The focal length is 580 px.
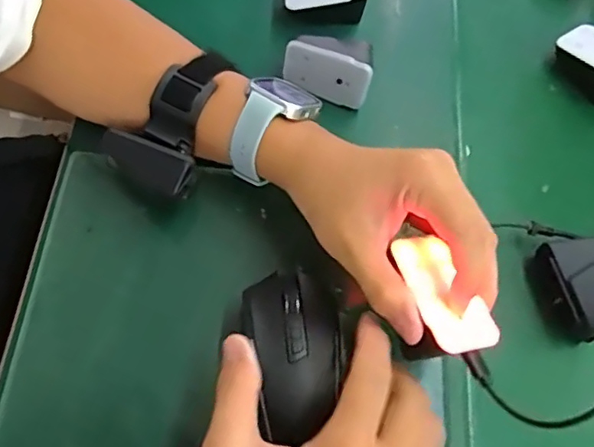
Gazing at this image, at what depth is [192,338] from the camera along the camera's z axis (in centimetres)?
42.1

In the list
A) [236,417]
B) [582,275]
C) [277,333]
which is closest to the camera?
[236,417]

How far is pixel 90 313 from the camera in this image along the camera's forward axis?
16.23 inches

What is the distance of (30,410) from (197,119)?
0.22 metres

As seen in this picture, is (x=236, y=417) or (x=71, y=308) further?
(x=71, y=308)

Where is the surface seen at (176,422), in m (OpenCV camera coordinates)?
(-0.084, 0.137, 0.401)

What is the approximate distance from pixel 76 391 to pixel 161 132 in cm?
18.7

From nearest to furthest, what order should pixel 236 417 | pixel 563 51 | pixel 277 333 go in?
pixel 236 417, pixel 277 333, pixel 563 51

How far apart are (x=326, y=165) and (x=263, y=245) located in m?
0.11

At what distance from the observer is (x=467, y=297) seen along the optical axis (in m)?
0.32

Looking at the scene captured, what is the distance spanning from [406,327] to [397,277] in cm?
2.6

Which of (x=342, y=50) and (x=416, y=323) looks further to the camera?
(x=342, y=50)

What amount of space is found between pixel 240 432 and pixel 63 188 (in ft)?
0.75

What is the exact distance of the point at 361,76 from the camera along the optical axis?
437mm

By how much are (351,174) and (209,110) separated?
0.11 meters

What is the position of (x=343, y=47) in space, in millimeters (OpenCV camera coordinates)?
(34, -132, 439)

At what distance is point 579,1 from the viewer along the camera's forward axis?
0.56m

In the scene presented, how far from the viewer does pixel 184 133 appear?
380mm

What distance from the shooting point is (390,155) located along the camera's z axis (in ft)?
1.08

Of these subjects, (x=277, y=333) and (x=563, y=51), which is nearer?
(x=277, y=333)

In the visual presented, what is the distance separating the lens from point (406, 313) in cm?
31.2

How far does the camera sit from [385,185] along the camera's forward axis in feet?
1.07

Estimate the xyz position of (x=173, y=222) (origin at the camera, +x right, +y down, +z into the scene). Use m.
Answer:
(-0.094, -0.001, 0.433)
